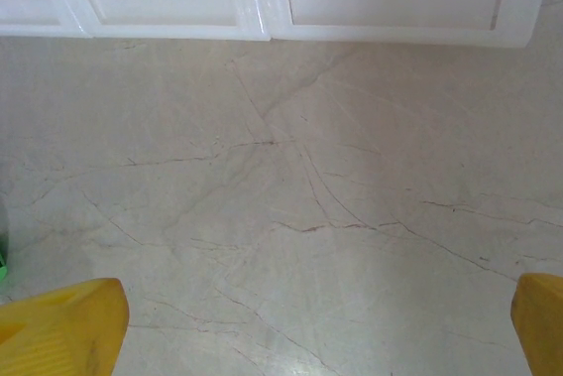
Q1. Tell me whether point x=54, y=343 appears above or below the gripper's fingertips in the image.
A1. Below.

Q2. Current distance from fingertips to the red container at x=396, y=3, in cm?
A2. Approx. 12.9 cm.

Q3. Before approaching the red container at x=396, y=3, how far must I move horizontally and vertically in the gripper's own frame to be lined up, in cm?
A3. Right 3.4 cm / up 5.6 cm.

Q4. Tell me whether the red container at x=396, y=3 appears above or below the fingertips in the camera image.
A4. Above.

